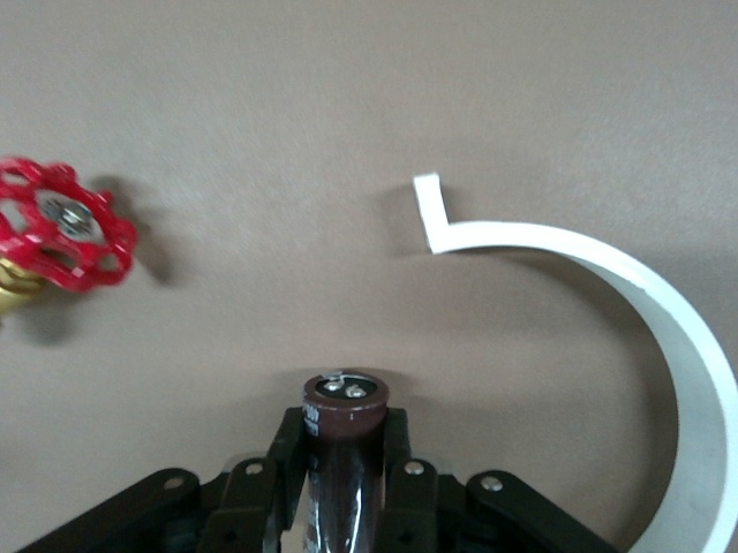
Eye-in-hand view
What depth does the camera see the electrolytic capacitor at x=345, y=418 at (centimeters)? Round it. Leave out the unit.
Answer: 14
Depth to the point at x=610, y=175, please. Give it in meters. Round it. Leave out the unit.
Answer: 0.16
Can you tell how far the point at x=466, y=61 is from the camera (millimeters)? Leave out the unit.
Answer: 164
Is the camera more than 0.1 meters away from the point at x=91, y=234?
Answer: yep
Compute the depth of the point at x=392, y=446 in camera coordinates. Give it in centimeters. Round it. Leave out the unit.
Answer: 13
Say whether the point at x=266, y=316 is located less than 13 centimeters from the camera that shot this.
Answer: nope
